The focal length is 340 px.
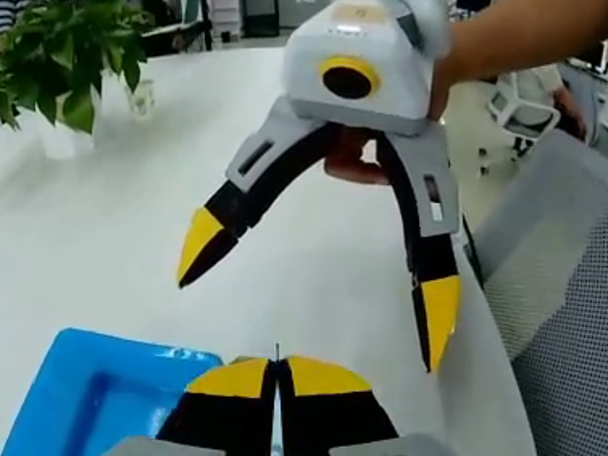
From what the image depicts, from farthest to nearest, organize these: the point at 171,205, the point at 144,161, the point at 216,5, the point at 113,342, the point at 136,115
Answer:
the point at 216,5, the point at 136,115, the point at 144,161, the point at 171,205, the point at 113,342

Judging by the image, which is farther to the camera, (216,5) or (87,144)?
(216,5)

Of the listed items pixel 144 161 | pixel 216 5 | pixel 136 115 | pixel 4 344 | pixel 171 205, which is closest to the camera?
pixel 4 344

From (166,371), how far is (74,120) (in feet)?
1.477

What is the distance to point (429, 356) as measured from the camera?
15.5 centimetres

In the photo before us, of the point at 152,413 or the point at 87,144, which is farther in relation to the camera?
the point at 87,144

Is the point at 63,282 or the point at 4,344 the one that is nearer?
the point at 4,344

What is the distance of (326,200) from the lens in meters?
0.417

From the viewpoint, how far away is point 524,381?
10.09 inches

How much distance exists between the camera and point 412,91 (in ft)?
0.466

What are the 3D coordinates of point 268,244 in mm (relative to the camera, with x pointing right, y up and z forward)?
(-36, -17, 351)

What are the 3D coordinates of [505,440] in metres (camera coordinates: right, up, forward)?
(0.147, -0.154, 0.177)

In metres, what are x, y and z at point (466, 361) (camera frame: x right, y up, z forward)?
(0.132, -0.108, 0.236)

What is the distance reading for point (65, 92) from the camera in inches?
16.22

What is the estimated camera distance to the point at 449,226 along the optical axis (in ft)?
0.545

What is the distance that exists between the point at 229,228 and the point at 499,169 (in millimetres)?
2498

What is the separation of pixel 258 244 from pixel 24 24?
0.556 meters

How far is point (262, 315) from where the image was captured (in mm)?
278

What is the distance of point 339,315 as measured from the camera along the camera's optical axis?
0.916 feet

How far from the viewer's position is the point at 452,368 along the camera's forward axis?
9.17 inches

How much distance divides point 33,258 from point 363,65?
0.402 m

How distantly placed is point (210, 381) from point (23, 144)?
2.843 ft

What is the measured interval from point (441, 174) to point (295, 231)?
0.215m
